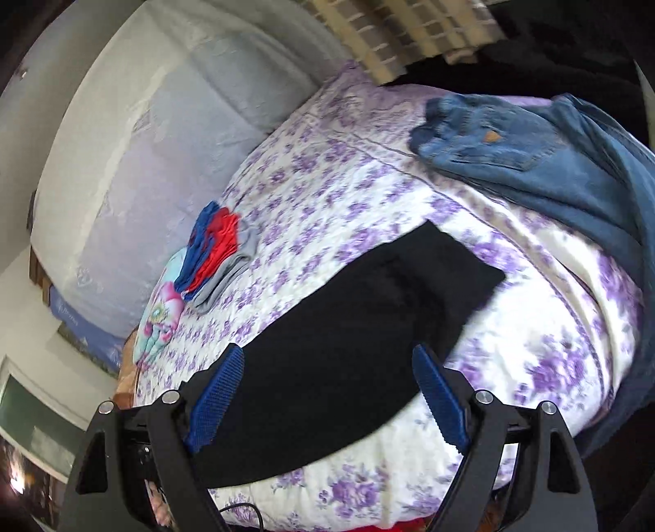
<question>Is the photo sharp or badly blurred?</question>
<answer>The photo is fairly sharp, with most details easy to make out.</answer>
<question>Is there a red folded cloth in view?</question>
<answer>Yes, a red folded cloth sits between blue and grey ones.</answer>
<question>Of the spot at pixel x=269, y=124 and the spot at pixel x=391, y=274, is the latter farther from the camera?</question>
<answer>No.</answer>
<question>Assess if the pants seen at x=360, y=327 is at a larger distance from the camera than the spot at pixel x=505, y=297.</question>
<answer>Yes.</answer>
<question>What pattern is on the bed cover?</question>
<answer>Purple flowers on white</answer>
